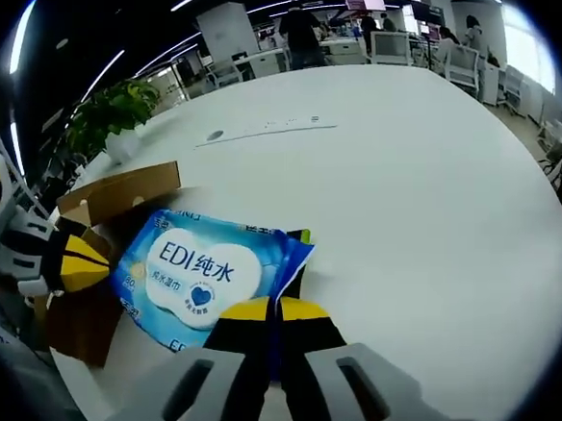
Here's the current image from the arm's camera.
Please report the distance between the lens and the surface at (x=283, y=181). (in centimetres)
24.1 centimeters
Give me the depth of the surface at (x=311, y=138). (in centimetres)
29.2 centimeters
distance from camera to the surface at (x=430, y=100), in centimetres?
31.4 centimeters
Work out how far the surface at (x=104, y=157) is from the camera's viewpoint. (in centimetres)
88.3 centimeters
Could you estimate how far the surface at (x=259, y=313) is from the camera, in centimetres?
9.0 centimeters
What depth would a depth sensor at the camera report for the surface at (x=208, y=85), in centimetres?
409.5 centimeters
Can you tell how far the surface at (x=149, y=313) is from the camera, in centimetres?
12.1 centimeters
